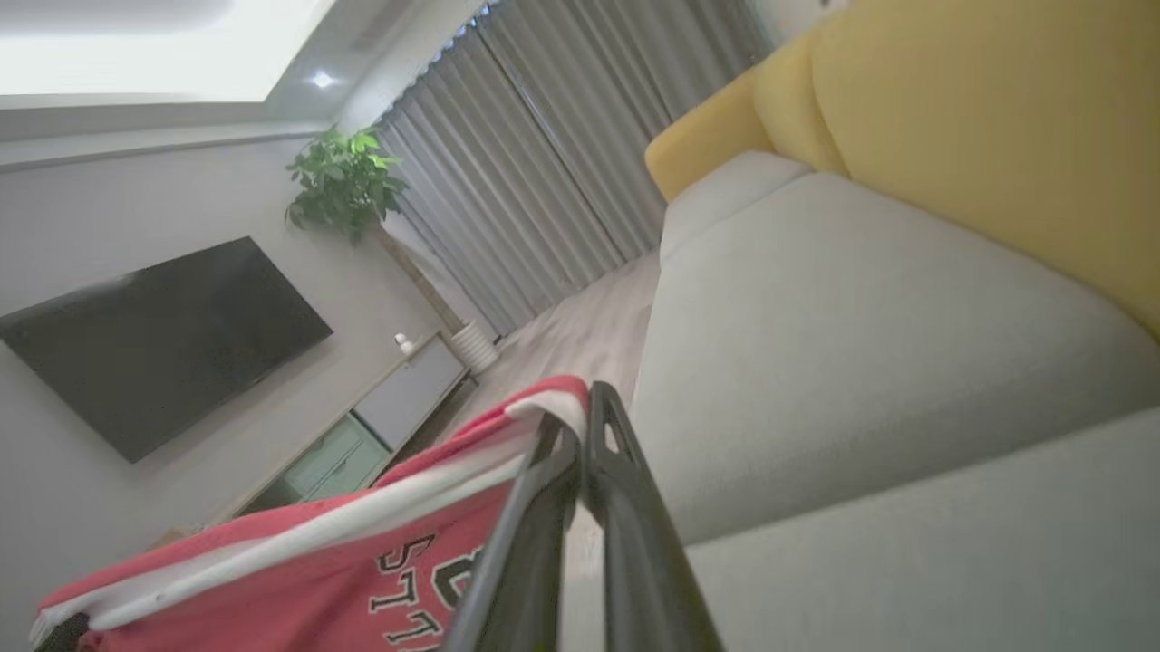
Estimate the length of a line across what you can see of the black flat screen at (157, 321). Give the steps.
Real size ≈ 70.6 cm
Edges: (126, 275), (215, 409)
Apparent size = sqrt((215 - 126)^2 + (409 - 275)^2) = 161 px
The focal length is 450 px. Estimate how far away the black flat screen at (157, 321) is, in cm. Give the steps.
Depth = focal length * real size / apparent size = 450 * 70.6 / 161 = 197.3 cm
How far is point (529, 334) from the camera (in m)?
3.54
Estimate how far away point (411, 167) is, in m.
3.60
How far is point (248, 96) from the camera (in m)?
2.57
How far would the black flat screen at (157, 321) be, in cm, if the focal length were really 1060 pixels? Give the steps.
Depth = focal length * real size / apparent size = 1060 * 70.6 / 161 = 464.8 cm
